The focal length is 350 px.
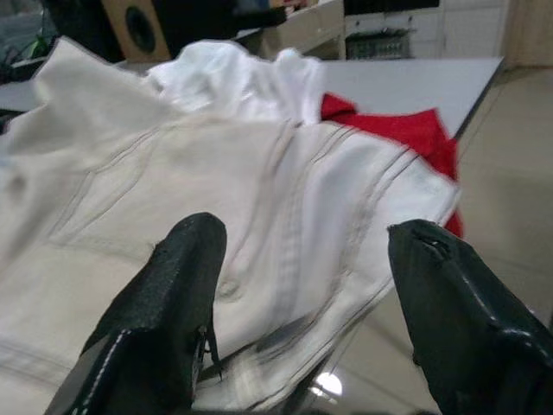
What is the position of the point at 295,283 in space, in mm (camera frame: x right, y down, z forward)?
(6, 34, 160)

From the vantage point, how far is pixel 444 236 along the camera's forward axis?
0.08 metres

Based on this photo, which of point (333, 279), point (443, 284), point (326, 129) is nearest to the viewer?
point (443, 284)

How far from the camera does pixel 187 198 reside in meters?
0.21

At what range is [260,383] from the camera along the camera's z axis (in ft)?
0.47

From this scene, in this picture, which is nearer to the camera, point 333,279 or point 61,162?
point 333,279

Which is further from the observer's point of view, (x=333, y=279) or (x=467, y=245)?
(x=333, y=279)

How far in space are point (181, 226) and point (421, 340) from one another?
6.6cm

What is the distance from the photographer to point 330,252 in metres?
0.17

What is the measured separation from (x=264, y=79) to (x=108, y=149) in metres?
0.17

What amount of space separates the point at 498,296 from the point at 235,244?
123mm

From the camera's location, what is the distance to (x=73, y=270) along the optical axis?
0.16 m

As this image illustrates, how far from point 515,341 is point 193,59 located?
0.38 m

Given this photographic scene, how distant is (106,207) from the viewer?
0.717 ft

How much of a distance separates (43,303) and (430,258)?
0.486ft

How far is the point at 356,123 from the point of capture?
35.5cm

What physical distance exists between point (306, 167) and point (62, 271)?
0.13 m

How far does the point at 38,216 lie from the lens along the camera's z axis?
8.35 inches

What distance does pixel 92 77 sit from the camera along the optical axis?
0.30 metres

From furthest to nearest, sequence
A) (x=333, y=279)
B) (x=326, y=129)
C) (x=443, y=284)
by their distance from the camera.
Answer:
(x=326, y=129) > (x=333, y=279) > (x=443, y=284)

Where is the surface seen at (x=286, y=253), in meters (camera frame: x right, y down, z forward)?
(0.002, 0.022, 0.167)

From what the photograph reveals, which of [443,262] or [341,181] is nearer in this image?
[443,262]

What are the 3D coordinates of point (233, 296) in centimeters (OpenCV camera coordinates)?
(-2.0, 3.8, 14.9)
